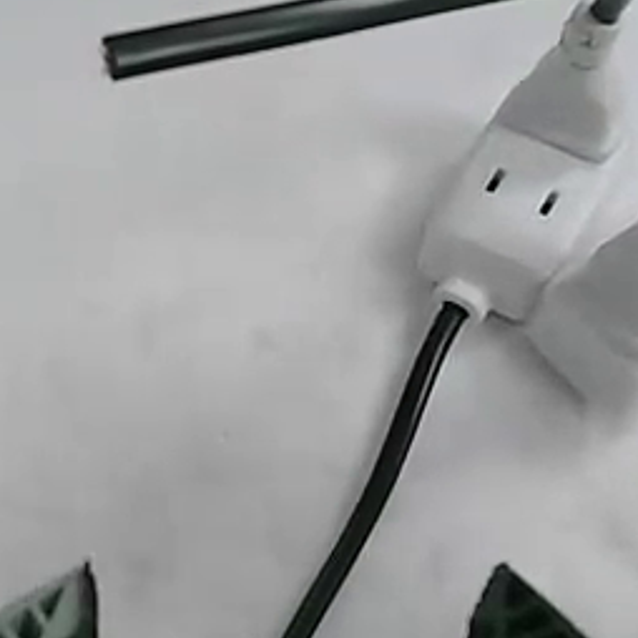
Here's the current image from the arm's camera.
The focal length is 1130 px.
To grasp the plug @ (506, 224), the gripper must open about 3.0 centimetres.
Tip to tip, the plug @ (506, 224) measures about 5.7 centimetres.
Seen from the camera, the plug @ (506, 224) lies at a depth of 24.5 centimetres.
